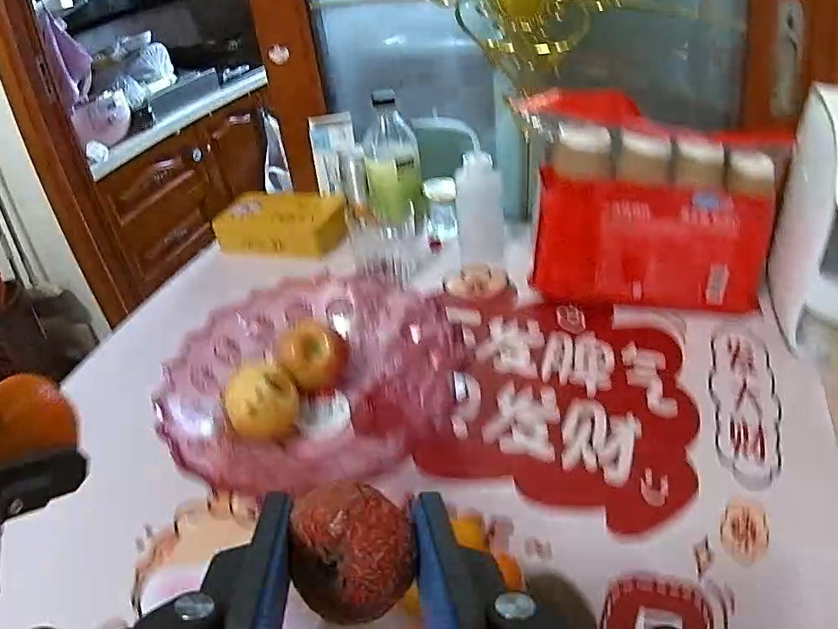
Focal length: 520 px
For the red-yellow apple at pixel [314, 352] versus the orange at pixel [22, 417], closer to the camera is the orange.
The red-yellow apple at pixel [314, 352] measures two inches across.
